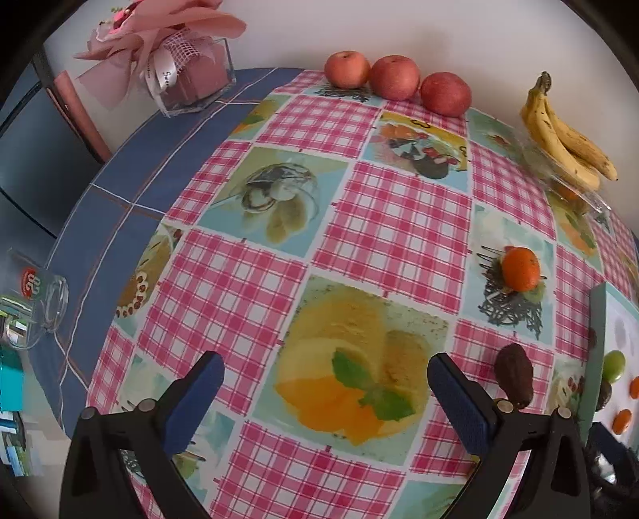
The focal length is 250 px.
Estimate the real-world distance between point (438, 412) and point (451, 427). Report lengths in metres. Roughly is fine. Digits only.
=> 0.02
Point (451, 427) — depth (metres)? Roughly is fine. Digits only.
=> 0.14
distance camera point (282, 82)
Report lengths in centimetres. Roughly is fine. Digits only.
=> 31
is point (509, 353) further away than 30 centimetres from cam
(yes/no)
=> No
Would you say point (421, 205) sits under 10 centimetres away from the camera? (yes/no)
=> No
